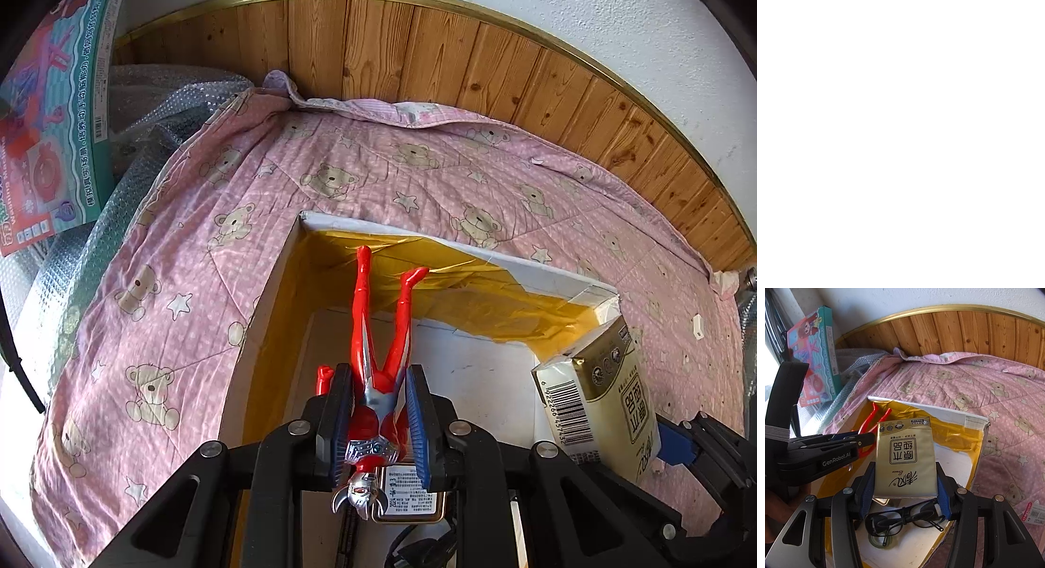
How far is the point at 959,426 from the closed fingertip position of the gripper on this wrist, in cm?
10.7

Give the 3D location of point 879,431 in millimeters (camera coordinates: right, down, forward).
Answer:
(-24, 3, 124)

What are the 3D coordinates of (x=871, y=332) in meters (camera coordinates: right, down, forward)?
(-0.156, -0.458, 0.500)

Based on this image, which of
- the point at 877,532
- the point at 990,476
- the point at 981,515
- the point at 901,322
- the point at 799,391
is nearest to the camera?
the point at 981,515

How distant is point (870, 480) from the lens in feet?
0.302

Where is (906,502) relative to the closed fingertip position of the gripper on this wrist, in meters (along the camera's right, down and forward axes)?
(0.003, 0.105, 0.098)

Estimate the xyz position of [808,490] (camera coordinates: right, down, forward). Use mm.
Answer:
(-97, 63, 95)

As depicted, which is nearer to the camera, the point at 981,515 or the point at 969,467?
the point at 981,515

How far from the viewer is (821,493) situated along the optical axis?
0.205m

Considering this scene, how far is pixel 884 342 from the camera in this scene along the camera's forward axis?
1.726 feet

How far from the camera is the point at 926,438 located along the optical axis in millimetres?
113

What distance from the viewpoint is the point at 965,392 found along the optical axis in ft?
1.072

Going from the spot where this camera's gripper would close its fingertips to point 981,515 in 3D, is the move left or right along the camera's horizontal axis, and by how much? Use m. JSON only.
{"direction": "right", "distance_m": 0.048}

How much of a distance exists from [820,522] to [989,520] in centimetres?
10.2

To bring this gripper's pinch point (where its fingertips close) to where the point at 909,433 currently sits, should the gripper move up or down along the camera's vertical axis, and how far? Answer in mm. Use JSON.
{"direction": "up", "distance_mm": 35}

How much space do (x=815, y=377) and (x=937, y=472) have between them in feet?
2.159

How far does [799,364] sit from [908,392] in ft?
1.102

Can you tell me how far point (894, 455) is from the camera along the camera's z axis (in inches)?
4.29

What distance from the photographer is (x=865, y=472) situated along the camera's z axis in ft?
0.319

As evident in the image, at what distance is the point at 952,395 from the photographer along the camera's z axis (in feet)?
1.091

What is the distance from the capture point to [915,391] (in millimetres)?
383

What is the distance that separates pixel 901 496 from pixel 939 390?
1.060 ft

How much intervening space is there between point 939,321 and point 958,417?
385mm

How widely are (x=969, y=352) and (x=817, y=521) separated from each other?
0.527m

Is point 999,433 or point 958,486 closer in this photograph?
point 958,486

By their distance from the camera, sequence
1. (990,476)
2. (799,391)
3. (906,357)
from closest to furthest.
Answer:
(799,391), (990,476), (906,357)
